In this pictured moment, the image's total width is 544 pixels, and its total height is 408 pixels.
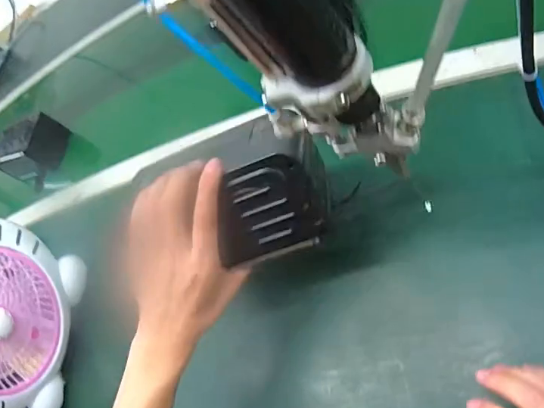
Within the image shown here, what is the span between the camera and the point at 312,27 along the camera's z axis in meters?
0.182

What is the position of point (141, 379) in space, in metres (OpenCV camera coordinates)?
(-0.111, 0.138, 0.350)

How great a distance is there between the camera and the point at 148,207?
1.143 feet

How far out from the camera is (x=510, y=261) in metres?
0.360

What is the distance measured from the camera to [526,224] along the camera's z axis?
0.365m

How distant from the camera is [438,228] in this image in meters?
0.408

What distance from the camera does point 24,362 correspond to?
0.616 metres

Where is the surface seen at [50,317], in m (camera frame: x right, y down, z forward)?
(-0.318, 0.151, 0.593)

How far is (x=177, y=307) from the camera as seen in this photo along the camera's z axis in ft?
1.140

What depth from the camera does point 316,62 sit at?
0.195 m

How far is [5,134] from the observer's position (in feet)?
2.787
